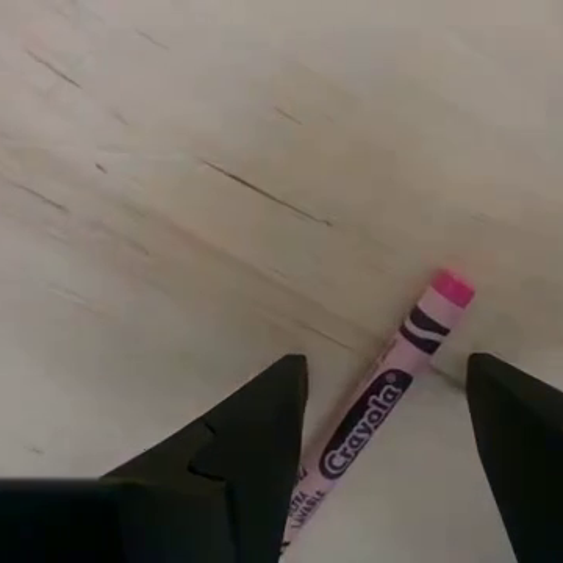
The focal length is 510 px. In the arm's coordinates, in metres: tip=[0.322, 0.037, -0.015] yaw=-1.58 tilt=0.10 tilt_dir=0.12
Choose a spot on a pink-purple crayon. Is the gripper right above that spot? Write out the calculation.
Pink-purple crayon: pixel (383, 410)
Where the gripper would land: (394, 370)
Error right in the picture ≈ -0.003 m
Error up in the picture ≈ -0.004 m
Picture right, in the arm's axes = (cos(yaw), sin(yaw)) = (cos(-1.58), sin(-1.58)) = (-0.009, -1.000)
Picture up, in the arm's axes = (-sin(yaw), cos(yaw)) = (1.000, -0.009)
Move = error right × picture right + error up × picture up = -0.003 × (-0.009, -1.000) + (-0.004) × (1.000, -0.009) = (-0.004, 0.003) m
Goal = tip + move = (0.322, 0.037) + (-0.004, 0.003) = (0.318, 0.040) m
Length of the move = √((-0.004)² + 0.003²) = 0.005 m
Lined up (within 0.02 m)? 0.005 < 0.02, so yes
